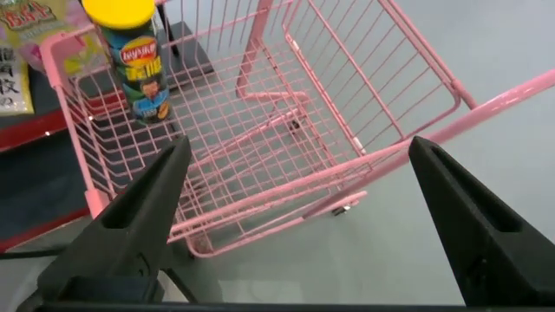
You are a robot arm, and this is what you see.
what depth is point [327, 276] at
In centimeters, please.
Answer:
98.5 centimeters.
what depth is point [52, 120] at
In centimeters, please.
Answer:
57.7 centimeters.
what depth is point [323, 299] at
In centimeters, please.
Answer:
96.0 centimeters.
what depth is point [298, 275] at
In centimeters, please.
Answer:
97.6 centimeters.
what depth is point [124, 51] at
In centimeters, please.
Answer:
32.4 centimeters.
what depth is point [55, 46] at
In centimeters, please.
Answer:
37.3 centimeters.
